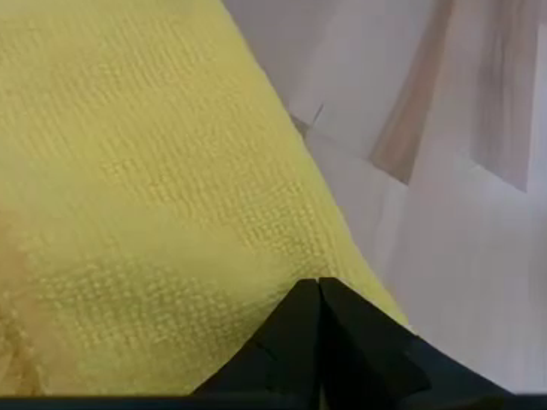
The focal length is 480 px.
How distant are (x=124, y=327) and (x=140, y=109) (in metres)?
0.051

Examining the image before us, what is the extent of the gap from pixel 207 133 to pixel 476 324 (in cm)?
8.9

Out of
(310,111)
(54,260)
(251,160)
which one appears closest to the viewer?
(54,260)

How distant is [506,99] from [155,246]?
0.501 feet

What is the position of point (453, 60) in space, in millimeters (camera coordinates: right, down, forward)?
(69, -55, 185)

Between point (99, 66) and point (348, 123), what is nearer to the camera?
point (99, 66)

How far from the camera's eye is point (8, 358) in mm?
86

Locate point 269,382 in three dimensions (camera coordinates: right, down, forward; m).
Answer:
(-0.001, 0.022, 0.060)

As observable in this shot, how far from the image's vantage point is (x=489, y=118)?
17.8 cm

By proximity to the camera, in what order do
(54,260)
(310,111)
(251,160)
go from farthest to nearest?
(310,111) → (251,160) → (54,260)

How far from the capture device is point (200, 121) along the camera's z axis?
0.383 ft

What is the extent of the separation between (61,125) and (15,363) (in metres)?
0.051

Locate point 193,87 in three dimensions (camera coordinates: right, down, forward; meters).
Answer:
(-0.020, -0.029, 0.120)

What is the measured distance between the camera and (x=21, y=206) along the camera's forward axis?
0.095 m

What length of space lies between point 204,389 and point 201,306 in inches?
1.54

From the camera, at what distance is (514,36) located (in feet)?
0.698

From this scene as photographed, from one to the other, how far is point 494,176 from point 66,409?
16.0cm

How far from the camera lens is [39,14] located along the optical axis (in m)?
0.116

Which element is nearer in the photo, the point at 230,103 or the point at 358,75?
the point at 230,103

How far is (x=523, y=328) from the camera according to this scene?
139 mm

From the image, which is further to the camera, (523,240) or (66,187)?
(523,240)

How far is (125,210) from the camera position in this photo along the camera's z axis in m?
0.102

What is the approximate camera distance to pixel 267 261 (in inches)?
4.24
